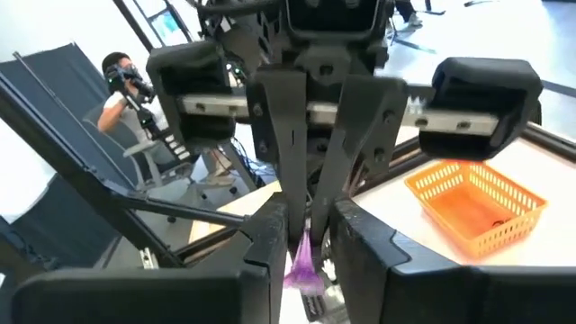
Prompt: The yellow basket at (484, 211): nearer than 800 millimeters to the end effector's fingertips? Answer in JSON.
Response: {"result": true}

